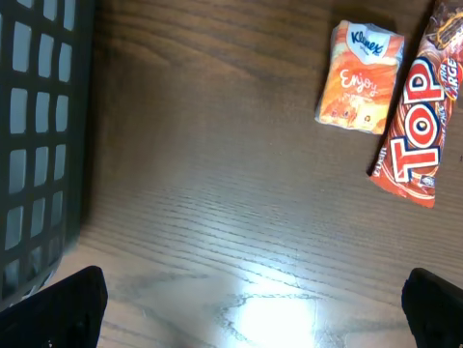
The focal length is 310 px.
Question: Where is the orange packet seen at (367, 46) vertically relative to where my hand is pointing, in the wrist camera image in centimeters? Format: JSON Positive means down.
Answer: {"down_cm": -5.6}

Question: From the wrist camera view, is the orange packet seen at (367, 46) on the gripper's left side? Format: JSON
Answer: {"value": false}

Question: if the hand moves 42 cm straight ahead, does it still fall short of the orange packet seen at (367, 46)
Format: JSON
Answer: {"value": false}

